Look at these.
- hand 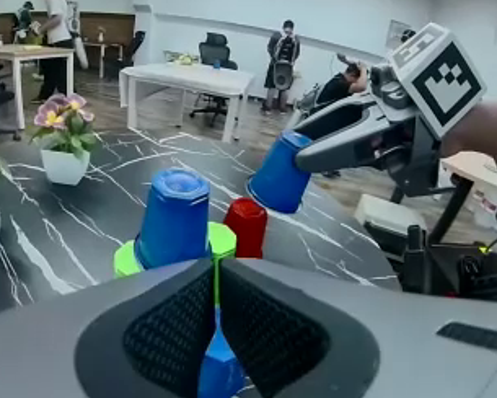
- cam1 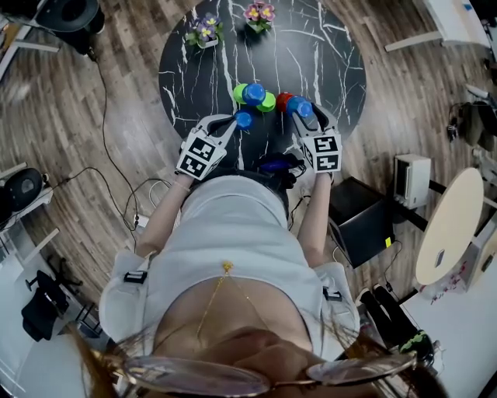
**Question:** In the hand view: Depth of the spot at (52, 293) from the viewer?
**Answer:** around 0.7 ft

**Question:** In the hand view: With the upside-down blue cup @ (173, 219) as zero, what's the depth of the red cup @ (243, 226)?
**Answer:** around 0.4 ft

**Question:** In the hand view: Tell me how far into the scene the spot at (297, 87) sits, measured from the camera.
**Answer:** around 14.1 ft

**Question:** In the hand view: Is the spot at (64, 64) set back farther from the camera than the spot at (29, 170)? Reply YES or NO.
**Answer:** YES

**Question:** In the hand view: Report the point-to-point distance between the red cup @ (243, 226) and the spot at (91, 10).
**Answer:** around 18.7 ft

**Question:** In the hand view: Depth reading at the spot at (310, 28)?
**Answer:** around 12.2 ft

